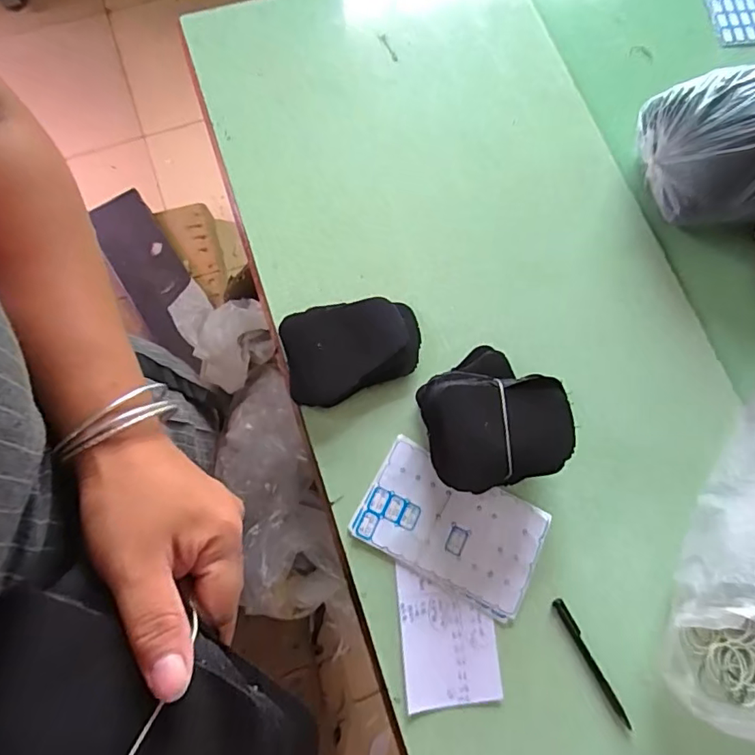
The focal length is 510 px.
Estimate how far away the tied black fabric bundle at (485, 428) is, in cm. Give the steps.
Opposite edges: (426, 434), (567, 396)
Physical size parallel to the image plane ~ 16.4 cm
Size in the image = sqrt((567 - 426)**2 + (434 - 396)**2) = 146 px
Distance from the camera = focal length * physical size / size in the image = 510 * 16.4 / 146 = 57.3 cm
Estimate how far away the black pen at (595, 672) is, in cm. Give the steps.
Opposite edges: (554, 599), (632, 732)
Physical size parallel to the image plane ~ 17.0 cm
Size in the image = sqrt((632 - 554)**2 + (732 - 599)**2) = 154 px
Distance from the camera = focal length * physical size / size in the image = 510 * 17.0 / 154 = 56.3 cm
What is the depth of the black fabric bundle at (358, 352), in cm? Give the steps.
Opposite edges: (287, 364), (421, 337)
Physical size parallel to the image plane ~ 16.6 cm
Size in the image = sqrt((421 - 287)**2 + (364 - 337)**2) = 137 px
Distance from the camera = focal length * physical size / size in the image = 510 * 16.6 / 137 = 61.8 cm
